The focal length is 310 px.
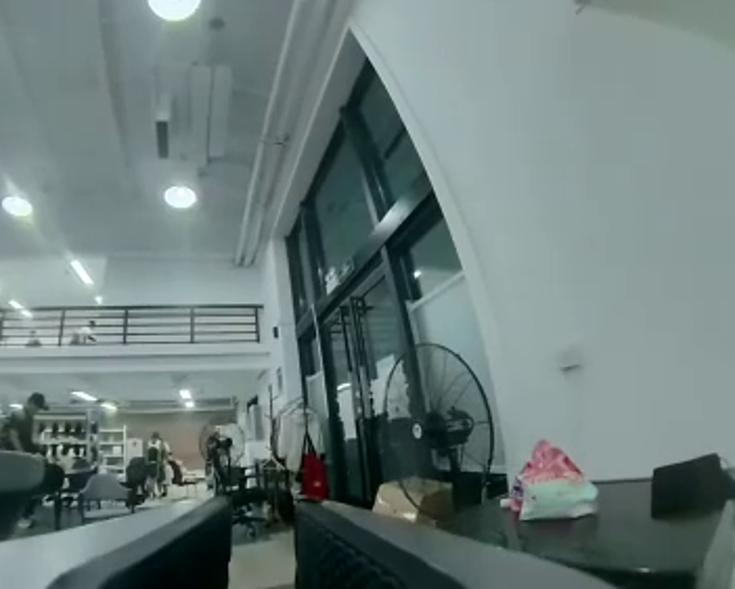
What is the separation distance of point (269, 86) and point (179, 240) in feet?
11.788

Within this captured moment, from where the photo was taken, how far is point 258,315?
6.189m

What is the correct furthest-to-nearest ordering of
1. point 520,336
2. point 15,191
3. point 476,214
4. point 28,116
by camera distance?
point 15,191 → point 28,116 → point 476,214 → point 520,336

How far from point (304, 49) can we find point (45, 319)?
21.313 feet

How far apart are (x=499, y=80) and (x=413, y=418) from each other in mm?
2256

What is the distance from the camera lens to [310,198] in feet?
16.733

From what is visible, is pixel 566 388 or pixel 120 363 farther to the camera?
pixel 120 363

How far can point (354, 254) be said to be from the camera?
11.073 ft

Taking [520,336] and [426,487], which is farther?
[426,487]

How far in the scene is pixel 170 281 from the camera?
5.738m

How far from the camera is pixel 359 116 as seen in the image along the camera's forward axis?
3747 mm

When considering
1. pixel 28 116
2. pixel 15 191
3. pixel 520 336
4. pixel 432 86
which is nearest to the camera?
pixel 520 336

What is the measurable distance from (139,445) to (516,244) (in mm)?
6302

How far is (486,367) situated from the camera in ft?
6.572

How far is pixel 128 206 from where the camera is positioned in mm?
4680

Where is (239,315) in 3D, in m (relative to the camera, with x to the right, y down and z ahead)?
(-2.528, 0.389, 6.041)

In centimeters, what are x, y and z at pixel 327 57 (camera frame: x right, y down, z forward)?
(-29.0, -266.9, 327.3)

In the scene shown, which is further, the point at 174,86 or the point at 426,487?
the point at 174,86

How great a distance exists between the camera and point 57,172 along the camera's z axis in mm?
3553

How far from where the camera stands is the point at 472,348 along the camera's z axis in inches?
83.71

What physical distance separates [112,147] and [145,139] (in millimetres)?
584

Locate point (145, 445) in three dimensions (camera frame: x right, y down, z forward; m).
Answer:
(-3.965, 2.766, 4.475)

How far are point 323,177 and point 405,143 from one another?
1.973 meters
